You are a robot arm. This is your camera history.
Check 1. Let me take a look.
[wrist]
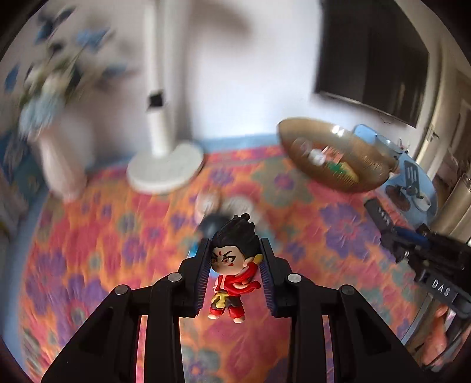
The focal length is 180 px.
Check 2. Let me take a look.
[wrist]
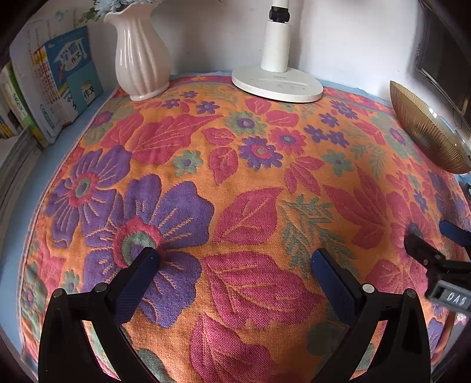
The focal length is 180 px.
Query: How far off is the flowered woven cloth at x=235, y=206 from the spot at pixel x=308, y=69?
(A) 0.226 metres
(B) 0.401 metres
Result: B
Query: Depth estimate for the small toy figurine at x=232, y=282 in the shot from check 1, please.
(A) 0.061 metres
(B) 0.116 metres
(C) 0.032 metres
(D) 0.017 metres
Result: B
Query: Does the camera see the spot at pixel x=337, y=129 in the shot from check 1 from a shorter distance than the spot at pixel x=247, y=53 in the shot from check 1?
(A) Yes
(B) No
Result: B
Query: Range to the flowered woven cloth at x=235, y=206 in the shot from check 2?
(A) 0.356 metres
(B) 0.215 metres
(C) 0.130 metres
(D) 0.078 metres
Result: C
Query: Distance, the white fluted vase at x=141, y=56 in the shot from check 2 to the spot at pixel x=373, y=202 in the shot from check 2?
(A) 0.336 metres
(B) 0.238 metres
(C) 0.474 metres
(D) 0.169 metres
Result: A
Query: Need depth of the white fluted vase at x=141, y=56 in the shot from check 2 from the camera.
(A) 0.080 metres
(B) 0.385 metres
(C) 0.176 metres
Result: C
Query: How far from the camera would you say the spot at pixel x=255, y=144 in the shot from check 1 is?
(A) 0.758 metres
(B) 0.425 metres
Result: B
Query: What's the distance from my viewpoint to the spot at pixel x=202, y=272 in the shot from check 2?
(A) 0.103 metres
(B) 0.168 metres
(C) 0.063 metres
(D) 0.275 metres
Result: A
